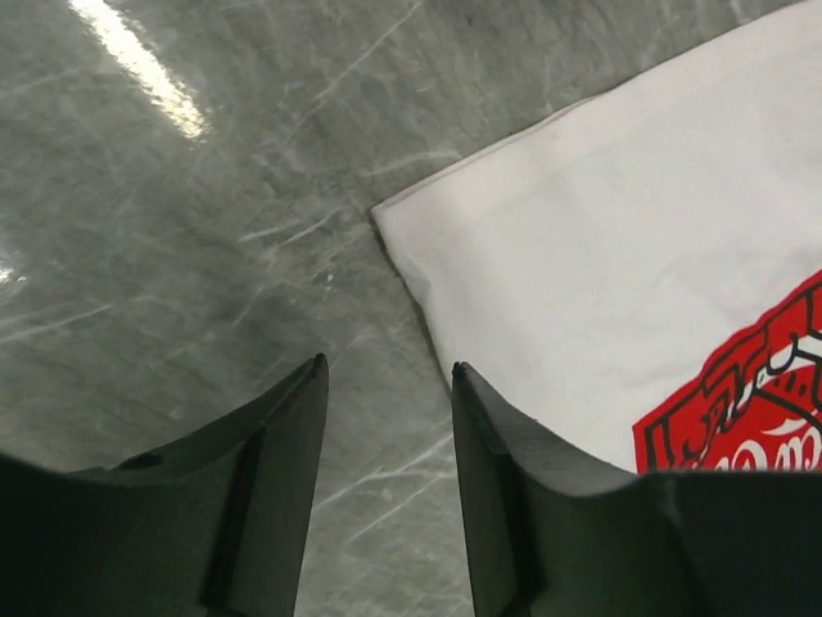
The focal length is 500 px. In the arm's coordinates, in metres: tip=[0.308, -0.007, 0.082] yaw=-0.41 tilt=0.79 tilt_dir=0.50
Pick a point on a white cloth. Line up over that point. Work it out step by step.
White cloth: pixel (586, 257)
Going straight down, the gripper lands at: (304, 311)
Gap right in the image ≈ 0.163 m
Gap up in the image ≈ 0.010 m
Image right, in the arm's axes = (cos(yaw), sin(yaw)) = (cos(-0.41), sin(-0.41)) = (0.917, -0.399)
Image up, in the arm's axes = (-sin(yaw), cos(yaw)) = (0.399, 0.917)
Move = gap right × image right + gap up × image up = 0.163 × (0.917, -0.399) + 0.010 × (0.399, 0.917) = (0.153, -0.056) m
Target = tip + move = (0.308, -0.007) + (0.153, -0.056) = (0.461, -0.063) m
Distance to move = √(0.153² + (-0.056)²) = 0.163 m
Lined up before the move (within 0.02 m)? 0.163 ≥ 0.02, so no
